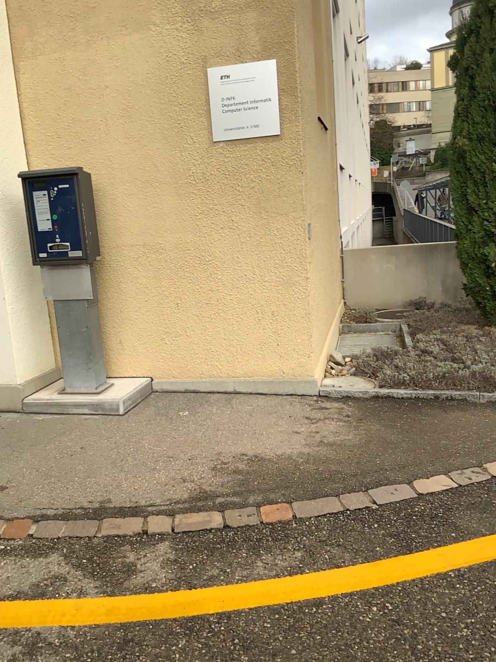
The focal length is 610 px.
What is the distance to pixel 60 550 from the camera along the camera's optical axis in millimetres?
2795

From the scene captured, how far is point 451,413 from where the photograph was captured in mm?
4191

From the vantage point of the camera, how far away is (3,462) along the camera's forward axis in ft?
12.2

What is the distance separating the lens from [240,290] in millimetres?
4621

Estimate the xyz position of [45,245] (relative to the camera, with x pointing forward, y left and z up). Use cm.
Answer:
(439, 147, 63)

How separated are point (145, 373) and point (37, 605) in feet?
8.84

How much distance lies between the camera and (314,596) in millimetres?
2392

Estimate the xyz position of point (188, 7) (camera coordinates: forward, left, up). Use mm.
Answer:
(4259, 423, 2306)

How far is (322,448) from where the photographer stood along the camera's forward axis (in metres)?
3.76

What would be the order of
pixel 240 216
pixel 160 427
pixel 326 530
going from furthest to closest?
1. pixel 240 216
2. pixel 160 427
3. pixel 326 530

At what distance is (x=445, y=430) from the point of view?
390cm

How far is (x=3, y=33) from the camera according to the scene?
4.42 m

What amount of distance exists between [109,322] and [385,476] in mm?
2553

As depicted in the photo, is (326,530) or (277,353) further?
(277,353)

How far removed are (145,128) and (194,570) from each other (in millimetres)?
3216

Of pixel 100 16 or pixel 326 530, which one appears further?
pixel 100 16

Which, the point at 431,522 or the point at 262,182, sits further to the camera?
the point at 262,182

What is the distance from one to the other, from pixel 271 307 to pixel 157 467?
160cm

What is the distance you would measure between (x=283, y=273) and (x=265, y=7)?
73.3 inches

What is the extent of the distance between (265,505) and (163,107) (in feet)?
9.69

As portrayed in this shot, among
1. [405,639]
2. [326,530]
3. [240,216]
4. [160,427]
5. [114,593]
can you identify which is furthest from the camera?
[240,216]

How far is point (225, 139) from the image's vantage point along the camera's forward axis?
4389mm

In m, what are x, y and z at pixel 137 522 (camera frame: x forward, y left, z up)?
(3.00, 0.54, -0.94)
